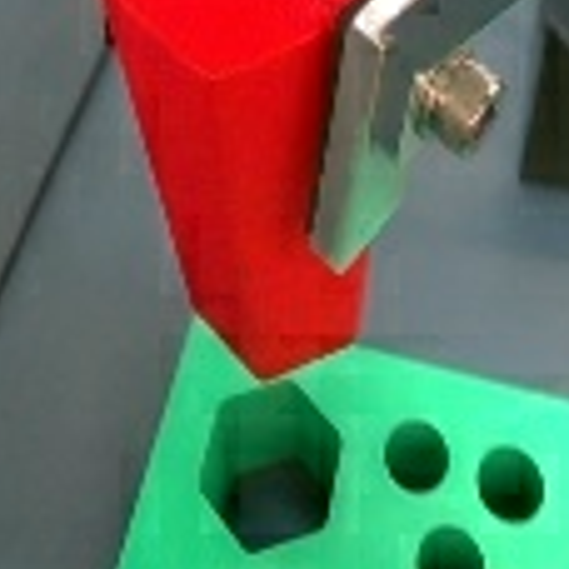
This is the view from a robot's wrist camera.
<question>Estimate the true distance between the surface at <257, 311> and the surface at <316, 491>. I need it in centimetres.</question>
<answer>About 17.2 cm</answer>
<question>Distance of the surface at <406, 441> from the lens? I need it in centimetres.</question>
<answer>About 30.0 cm</answer>
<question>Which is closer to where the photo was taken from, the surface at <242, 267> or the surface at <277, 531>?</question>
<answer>The surface at <242, 267></answer>
